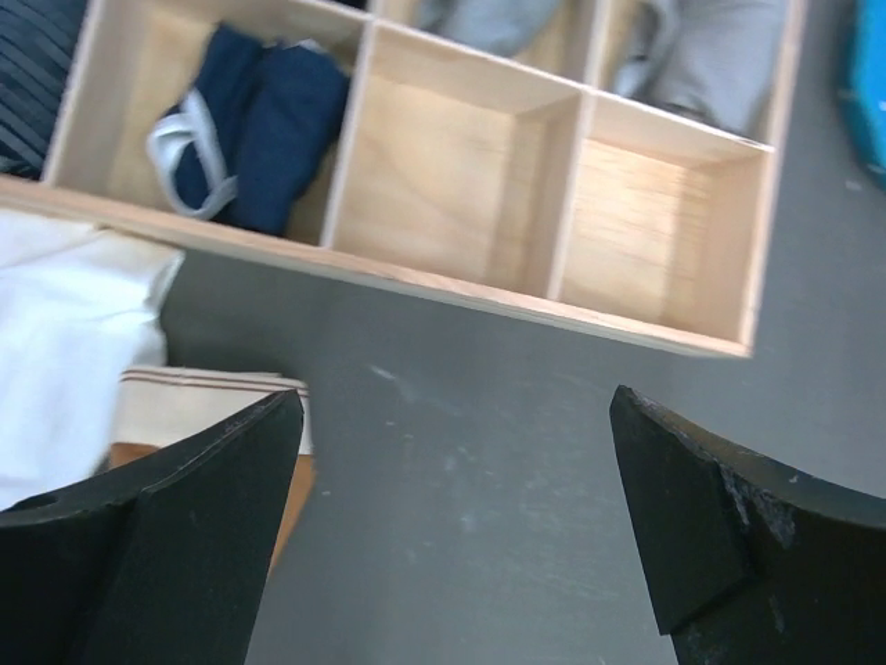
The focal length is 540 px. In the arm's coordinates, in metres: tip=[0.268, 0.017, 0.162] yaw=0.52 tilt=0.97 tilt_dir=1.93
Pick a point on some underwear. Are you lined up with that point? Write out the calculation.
Underwear: at (62, 333)
Where the gripper would land if lowered vertically: (393, 391)
Offset right in the picture: about -0.151 m
Offset up in the picture: about 0.026 m
Picture right, in the arm's axes = (cos(yaw), sin(yaw)) = (cos(0.52), sin(0.52)) = (0.868, 0.497)
Picture up, in the arm's axes = (-sin(yaw), cos(yaw)) = (-0.497, 0.868)
Move = offset right * picture right + offset up * picture up = -0.151 * (0.868, 0.497) + 0.026 * (-0.497, 0.868) = (-0.144, -0.052) m
New position = tip + move = (0.268, 0.017) + (-0.144, -0.052) = (0.124, -0.035) m
Length of the move = sqrt((-0.144)^2 + (-0.052)^2) = 0.153 m
Lined up (within 0.02 m)? 0.153 >= 0.02, so no
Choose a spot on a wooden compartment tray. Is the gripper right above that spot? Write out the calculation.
Wooden compartment tray: at (554, 298)
Where the gripper would land if lowered vertically: (393, 391)
Offset right in the picture: about 0.070 m
Offset up in the picture: about 0.044 m
Picture right, in the arm's axes = (cos(yaw), sin(yaw)) = (cos(0.52), sin(0.52)) = (0.868, 0.497)
Picture up, in the arm's axes = (-sin(yaw), cos(yaw)) = (-0.497, 0.868)
Move = offset right * picture right + offset up * picture up = 0.070 * (0.868, 0.497) + 0.044 * (-0.497, 0.868) = (0.039, 0.073) m
New position = tip + move = (0.268, 0.017) + (0.039, 0.073) = (0.307, 0.090) m
Length of the move = sqrt(0.039^2 + 0.073^2) = 0.083 m
Lined up (within 0.02 m)? 0.083 >= 0.02, so no
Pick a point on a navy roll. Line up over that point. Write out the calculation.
Navy roll: at (263, 125)
Where the gripper would land if lowered vertically: (393, 391)
Offset right in the picture: about -0.064 m
Offset up in the picture: about 0.117 m
Picture right, in the arm's axes = (cos(yaw), sin(yaw)) = (cos(0.52), sin(0.52)) = (0.868, 0.497)
Picture up, in the arm's axes = (-sin(yaw), cos(yaw)) = (-0.497, 0.868)
Move = offset right * picture right + offset up * picture up = -0.064 * (0.868, 0.497) + 0.117 * (-0.497, 0.868) = (-0.114, 0.070) m
New position = tip + move = (0.268, 0.017) + (-0.114, 0.070) = (0.154, 0.087) m
Length of the move = sqrt((-0.114)^2 + 0.070^2) = 0.134 m
Lined up already (within 0.02 m)? 0.134 >= 0.02, so no
